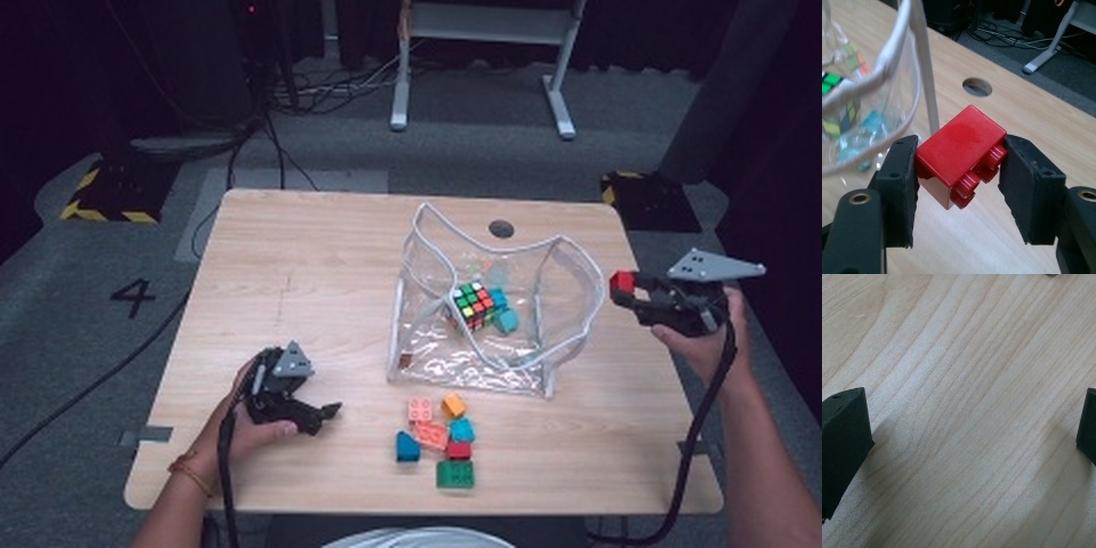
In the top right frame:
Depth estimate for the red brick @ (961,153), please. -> That's 90 millimetres.
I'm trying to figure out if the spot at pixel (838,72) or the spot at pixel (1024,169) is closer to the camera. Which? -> Looks like the spot at pixel (1024,169).
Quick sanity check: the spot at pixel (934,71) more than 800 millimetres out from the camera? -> No
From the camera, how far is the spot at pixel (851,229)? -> Roughly 54 millimetres.
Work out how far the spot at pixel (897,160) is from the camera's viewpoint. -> 80 millimetres, roughly.
